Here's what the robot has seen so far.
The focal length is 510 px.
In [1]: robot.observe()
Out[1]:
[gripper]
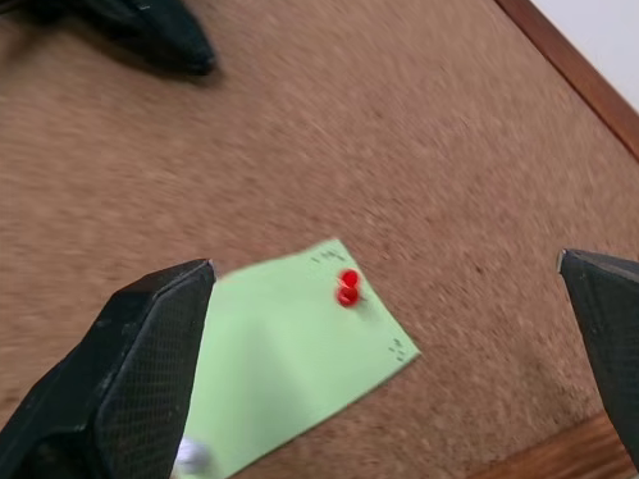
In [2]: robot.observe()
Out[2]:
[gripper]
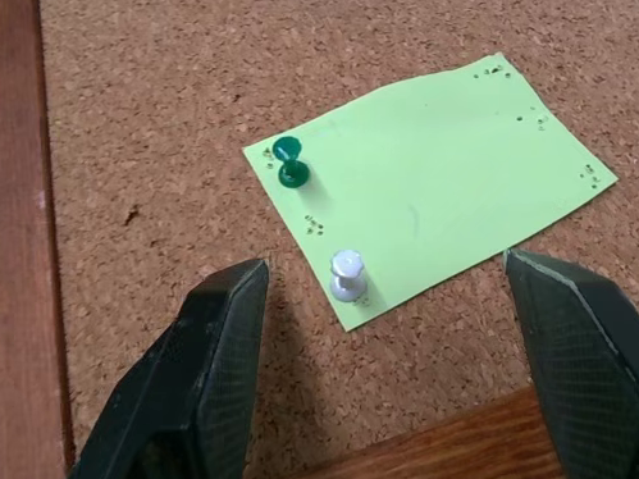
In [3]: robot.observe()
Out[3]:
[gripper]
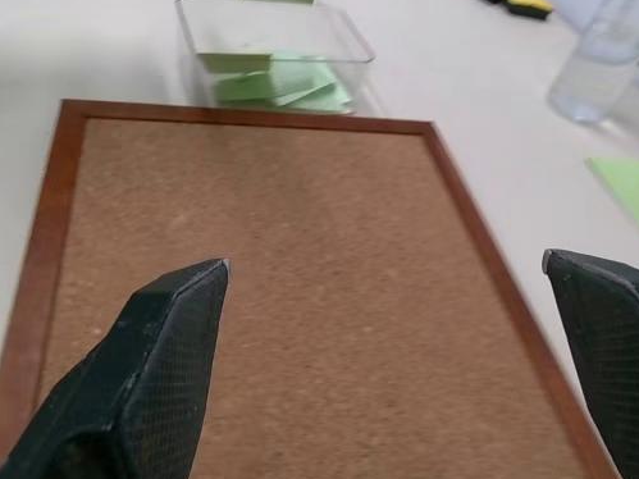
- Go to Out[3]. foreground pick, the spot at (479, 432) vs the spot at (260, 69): The spot at (479, 432).
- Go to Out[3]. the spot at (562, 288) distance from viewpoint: 9.6 cm.
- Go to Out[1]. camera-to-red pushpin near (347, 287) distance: 16.4 cm.
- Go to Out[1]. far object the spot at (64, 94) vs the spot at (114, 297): The spot at (64, 94).
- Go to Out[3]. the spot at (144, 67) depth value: 41.6 cm.
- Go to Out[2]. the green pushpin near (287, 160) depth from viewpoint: 11.8 cm.
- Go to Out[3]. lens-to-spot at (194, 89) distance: 40.8 cm.
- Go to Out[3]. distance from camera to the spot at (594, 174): 45.8 cm.
